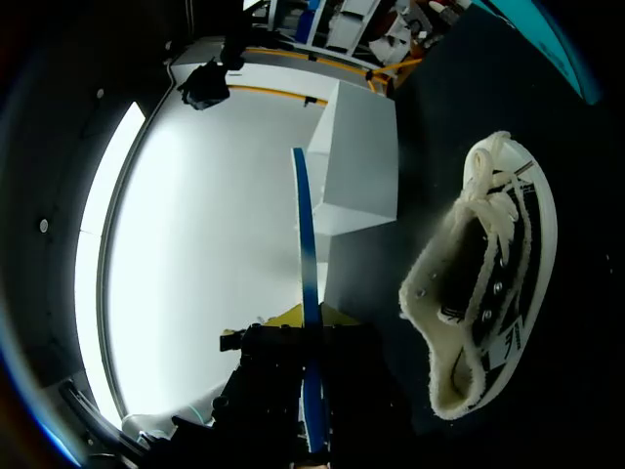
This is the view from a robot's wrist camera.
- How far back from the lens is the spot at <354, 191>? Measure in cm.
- Approximately 33.6 cm.
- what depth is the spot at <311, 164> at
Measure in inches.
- Approximately 28.3 in.
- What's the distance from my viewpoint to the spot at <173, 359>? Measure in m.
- 1.260 m, roughly.
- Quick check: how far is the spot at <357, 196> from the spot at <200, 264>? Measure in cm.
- They're about 146.1 cm apart.
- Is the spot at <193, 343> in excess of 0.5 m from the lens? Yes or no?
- Yes
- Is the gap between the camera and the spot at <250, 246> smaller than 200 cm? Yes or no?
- Yes
